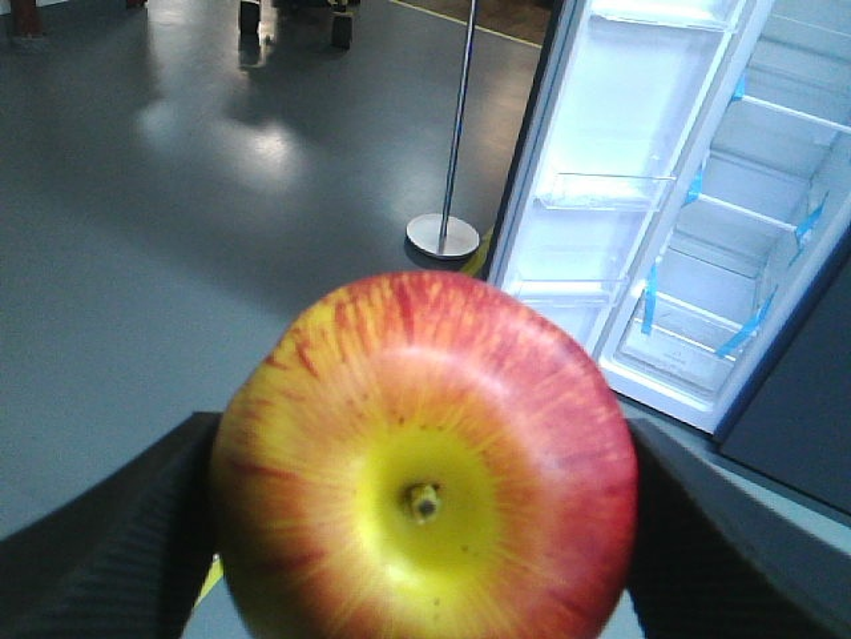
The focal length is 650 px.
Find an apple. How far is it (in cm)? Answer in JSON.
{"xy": [423, 478], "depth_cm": 9.6}
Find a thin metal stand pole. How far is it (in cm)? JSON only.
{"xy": [447, 203], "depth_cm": 231.8}
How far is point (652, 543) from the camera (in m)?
0.101
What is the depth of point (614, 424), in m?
0.104
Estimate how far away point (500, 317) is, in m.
0.105
